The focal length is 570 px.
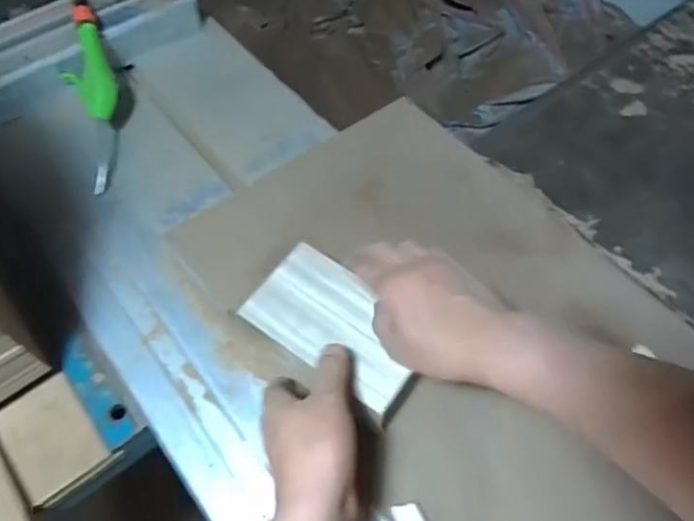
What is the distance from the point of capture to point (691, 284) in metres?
0.622

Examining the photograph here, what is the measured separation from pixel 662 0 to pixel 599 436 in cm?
191.4

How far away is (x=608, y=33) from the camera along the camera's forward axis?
71.03 inches

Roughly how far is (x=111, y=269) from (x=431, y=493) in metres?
0.402

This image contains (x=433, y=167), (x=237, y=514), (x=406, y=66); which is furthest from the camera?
(x=406, y=66)

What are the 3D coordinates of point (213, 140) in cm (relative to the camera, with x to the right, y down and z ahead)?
(-17.2, -15.5, 73.6)

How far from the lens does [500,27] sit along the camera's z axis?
6.080 feet

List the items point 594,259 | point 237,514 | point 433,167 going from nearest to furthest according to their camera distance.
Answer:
point 237,514
point 594,259
point 433,167

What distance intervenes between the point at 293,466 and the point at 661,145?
61.7 cm

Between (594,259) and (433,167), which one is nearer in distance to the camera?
(594,259)

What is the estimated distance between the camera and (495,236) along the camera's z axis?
0.653m

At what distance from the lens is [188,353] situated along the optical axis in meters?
0.582

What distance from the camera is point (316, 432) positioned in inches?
15.51

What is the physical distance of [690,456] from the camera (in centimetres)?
29.1

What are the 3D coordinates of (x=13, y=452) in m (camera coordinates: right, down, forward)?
(-0.303, 0.175, 0.522)

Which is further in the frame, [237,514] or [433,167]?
[433,167]

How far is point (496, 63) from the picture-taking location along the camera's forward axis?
6.228 feet

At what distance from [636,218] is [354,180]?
333 millimetres

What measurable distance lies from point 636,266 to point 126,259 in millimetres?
563

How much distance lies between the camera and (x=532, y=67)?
5.605ft

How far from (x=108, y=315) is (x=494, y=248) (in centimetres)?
42.4

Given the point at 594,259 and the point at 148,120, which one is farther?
the point at 148,120

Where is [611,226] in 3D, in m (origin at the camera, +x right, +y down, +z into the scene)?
(0.305, -0.039, 0.663)
